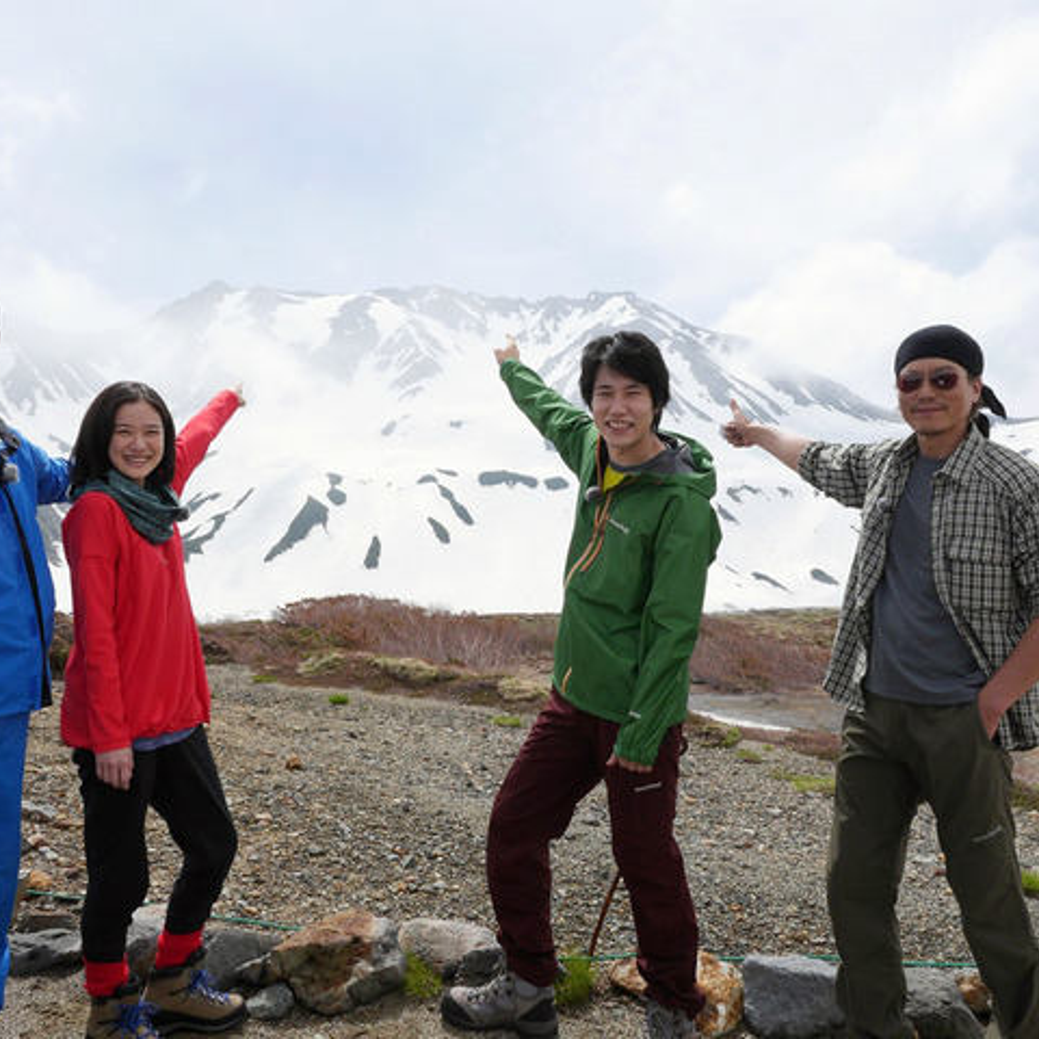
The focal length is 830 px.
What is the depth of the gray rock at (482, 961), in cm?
406.6
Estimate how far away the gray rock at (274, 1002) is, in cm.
380.7
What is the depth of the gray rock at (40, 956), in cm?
411.3
